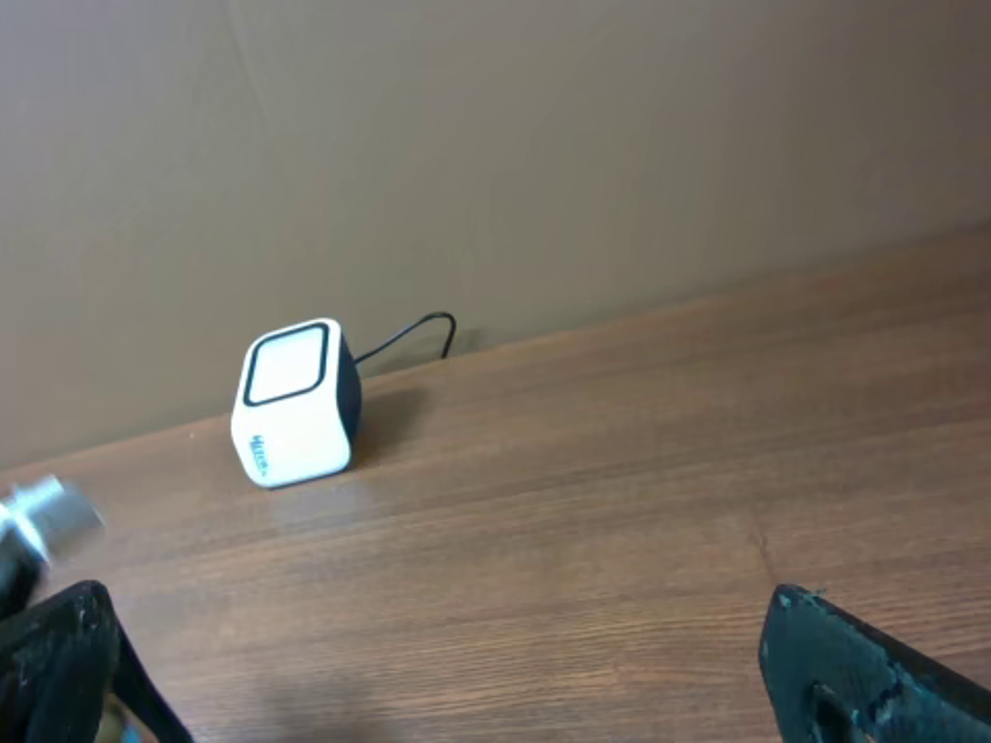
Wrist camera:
true width of the white barcode scanner	10 cm
